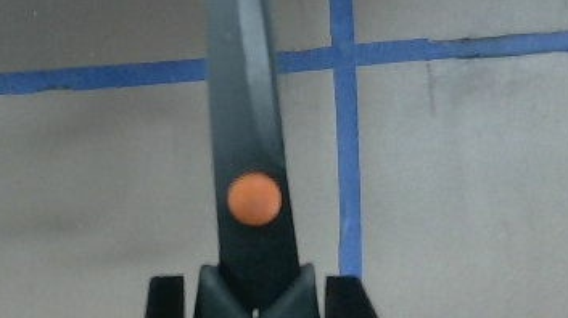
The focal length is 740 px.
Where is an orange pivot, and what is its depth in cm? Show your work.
Position in the image: (255, 199)
Endpoints: (227, 199), (282, 199)
Size in pixels = 282 - 227 = 55 px
Real size: about 1.0 cm
Distance = focal length * real size / size in pixels = 740 * 1.0 / 55 = 13.5 cm
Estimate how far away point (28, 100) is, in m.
0.316
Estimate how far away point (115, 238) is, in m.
0.329
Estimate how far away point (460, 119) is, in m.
0.325
